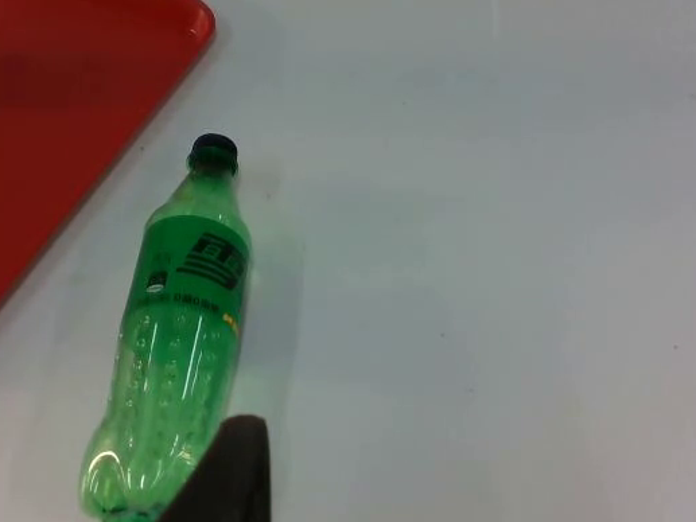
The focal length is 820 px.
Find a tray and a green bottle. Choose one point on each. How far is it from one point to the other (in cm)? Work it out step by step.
Tray: pixel (70, 38), depth ≈ 63.9 cm
Green bottle: pixel (178, 343), depth ≈ 39.5 cm
Gap in the image plane ≈ 24.1 cm
Depth gap = 63.9 - 39.5 = 24.4 cm
Distance = √(gap in the image plane² + depth gap²) = √(24.1² + 24.4²) = 34.3 cm
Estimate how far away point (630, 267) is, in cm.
48.7
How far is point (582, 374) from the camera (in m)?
0.442
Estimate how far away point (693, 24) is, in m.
0.636
